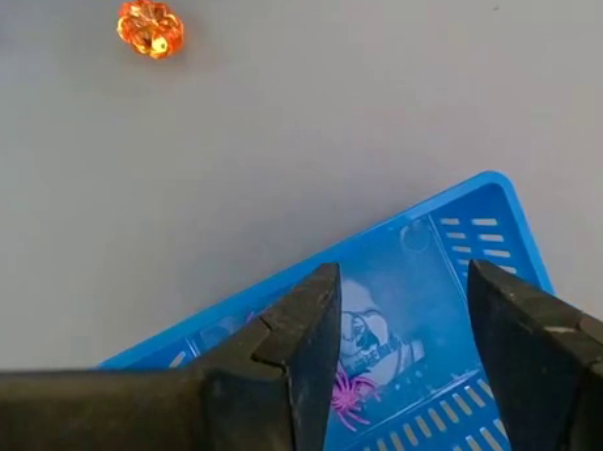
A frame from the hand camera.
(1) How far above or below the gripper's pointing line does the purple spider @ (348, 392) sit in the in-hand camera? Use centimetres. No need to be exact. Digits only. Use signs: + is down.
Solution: +9
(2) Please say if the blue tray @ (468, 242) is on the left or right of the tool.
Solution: right
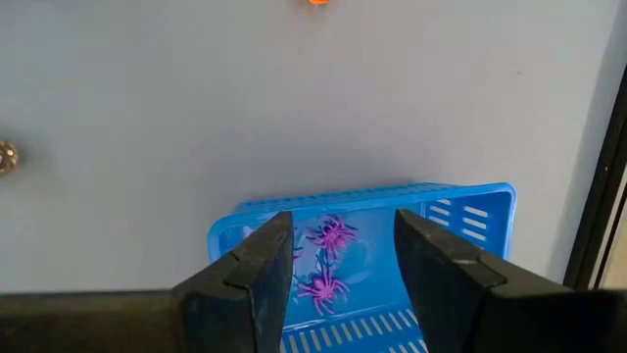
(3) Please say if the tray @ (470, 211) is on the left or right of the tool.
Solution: right
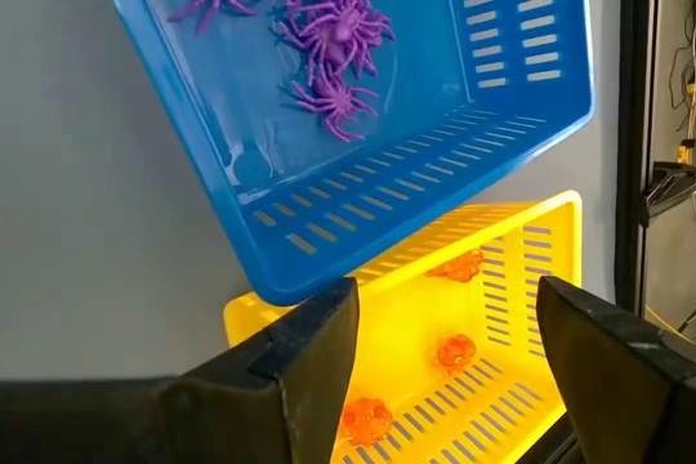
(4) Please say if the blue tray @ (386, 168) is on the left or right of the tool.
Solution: left
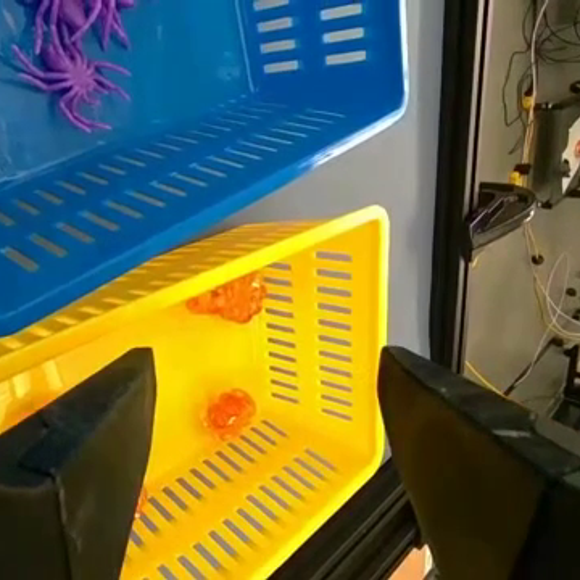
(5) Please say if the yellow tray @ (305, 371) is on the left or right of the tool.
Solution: right
